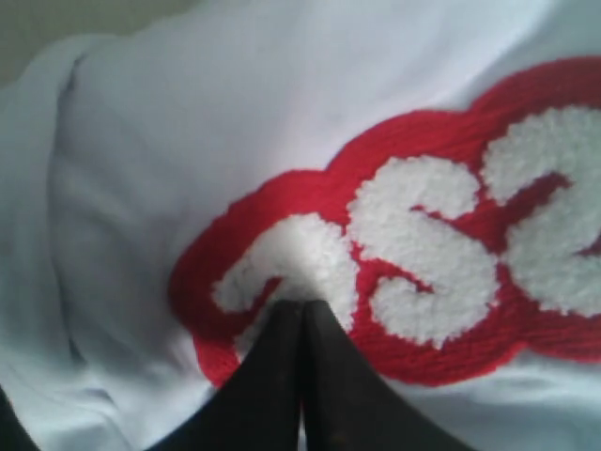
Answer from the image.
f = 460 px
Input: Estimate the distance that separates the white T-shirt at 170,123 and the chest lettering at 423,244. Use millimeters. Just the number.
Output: 69
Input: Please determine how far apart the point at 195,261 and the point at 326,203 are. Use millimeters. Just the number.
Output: 37
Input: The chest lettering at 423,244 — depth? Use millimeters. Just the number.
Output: 115
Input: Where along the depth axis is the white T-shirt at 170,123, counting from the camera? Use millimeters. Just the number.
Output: 114
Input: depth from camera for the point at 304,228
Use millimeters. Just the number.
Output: 117
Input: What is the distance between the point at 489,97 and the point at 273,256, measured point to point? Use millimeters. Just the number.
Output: 66
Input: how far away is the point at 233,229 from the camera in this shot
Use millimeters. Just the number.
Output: 118
